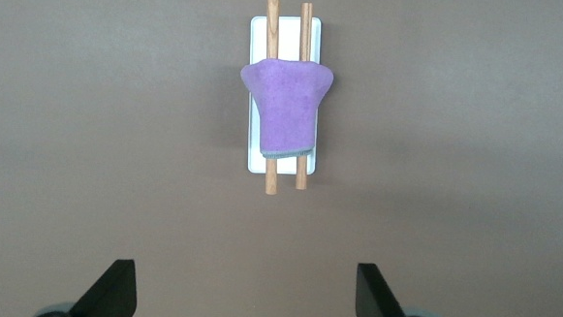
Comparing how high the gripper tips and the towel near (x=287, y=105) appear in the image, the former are lower.
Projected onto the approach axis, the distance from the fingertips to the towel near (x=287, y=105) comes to 308 millimetres.
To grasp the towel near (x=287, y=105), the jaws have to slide right.
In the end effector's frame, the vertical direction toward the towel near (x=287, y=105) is up.
